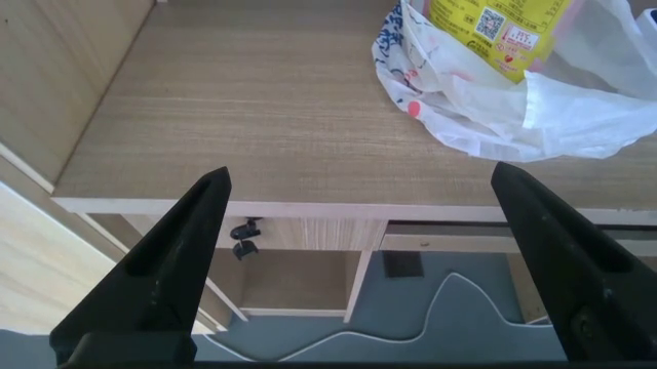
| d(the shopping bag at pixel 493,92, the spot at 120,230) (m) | 0.402 |
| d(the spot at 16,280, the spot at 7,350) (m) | 0.665 |
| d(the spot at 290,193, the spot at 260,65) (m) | 0.182 |
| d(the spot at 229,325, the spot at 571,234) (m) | 0.896 |
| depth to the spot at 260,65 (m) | 0.384 |
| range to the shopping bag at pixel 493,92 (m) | 0.246 |
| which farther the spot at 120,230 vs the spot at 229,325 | spot at 229,325 |
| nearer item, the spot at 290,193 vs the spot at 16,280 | spot at 290,193 |
